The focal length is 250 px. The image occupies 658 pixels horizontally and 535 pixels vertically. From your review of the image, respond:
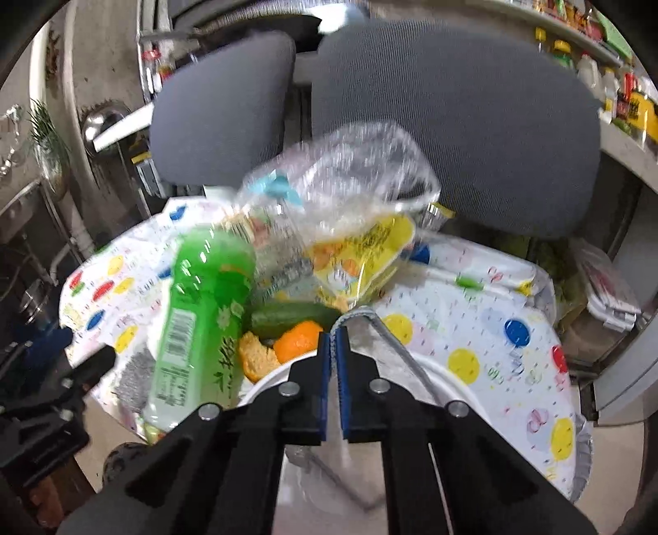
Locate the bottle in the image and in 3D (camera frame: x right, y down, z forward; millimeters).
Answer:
(202,321), at (-81, 28, 147)

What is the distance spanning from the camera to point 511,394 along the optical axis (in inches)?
6.92

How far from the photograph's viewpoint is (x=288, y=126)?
12.60 inches

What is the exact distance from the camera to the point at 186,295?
15.1 cm

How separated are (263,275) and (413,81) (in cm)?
27.8

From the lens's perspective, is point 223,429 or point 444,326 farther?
point 444,326

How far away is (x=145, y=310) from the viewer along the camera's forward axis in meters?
0.268

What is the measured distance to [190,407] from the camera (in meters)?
0.122

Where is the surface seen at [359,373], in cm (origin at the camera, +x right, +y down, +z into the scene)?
(1.1, 3.5, 8.8)

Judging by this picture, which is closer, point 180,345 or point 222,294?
point 180,345

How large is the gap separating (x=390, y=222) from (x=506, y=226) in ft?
0.522

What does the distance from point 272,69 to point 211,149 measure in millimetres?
174

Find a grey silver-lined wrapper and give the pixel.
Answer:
[391, 337]

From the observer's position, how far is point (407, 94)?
23.1 centimetres

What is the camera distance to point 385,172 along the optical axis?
0.221m

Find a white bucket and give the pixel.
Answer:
(444,382)

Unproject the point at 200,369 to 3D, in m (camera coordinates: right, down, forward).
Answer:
(-0.079, 0.057, 0.136)

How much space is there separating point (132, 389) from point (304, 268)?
21.2 centimetres

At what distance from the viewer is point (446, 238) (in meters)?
0.330

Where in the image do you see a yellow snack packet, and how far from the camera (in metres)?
(365, 255), 0.255 metres

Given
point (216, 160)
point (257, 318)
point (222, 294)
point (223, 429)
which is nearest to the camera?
point (223, 429)
